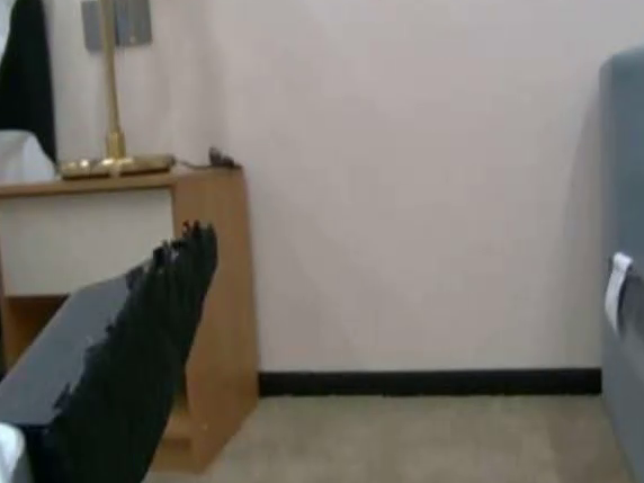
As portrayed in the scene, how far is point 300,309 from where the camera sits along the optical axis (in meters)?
1.36

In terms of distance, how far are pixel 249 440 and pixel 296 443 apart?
0.11m

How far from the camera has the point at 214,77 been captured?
1372 millimetres

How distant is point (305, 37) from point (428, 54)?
290 millimetres

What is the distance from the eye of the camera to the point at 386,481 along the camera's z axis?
1001 millimetres

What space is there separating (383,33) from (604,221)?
58.1 centimetres

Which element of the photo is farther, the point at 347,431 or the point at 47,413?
the point at 347,431

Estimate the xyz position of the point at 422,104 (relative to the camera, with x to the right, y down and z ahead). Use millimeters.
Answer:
(233, -236, 1240)

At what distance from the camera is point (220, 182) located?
1.23 metres

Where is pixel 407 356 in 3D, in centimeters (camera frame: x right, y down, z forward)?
(20.7, 20.9, 130.5)

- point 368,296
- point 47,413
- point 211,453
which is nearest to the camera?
point 47,413

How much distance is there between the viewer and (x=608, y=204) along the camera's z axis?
104.6cm

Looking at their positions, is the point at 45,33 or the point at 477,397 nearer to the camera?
the point at 477,397

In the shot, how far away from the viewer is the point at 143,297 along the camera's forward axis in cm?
9.4

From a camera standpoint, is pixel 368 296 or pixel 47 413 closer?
pixel 47 413

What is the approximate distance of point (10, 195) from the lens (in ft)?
3.73

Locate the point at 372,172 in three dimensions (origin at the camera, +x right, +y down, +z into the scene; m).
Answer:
(0.121, -0.120, 1.287)

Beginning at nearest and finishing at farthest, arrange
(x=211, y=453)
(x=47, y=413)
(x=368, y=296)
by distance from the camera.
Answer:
1. (x=47, y=413)
2. (x=211, y=453)
3. (x=368, y=296)

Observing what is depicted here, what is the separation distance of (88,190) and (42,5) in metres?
0.58

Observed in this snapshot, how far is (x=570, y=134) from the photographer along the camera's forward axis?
45.44 inches

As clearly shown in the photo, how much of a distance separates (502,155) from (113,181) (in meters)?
0.80

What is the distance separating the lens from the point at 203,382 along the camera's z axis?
112.9cm

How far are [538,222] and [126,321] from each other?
1221mm
